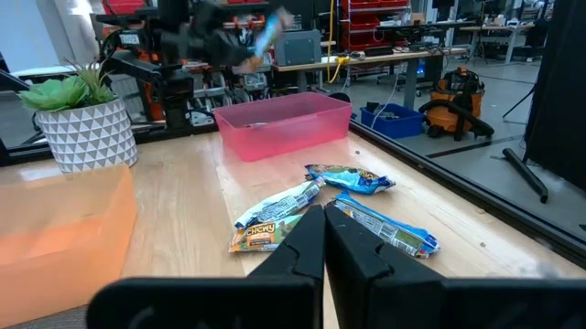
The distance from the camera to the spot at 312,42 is 2.474 m.
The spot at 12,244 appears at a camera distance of 0.373 m.
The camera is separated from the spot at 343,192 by 0.435 m.
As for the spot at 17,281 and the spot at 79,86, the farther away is the spot at 79,86.
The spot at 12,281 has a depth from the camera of 0.238 m.
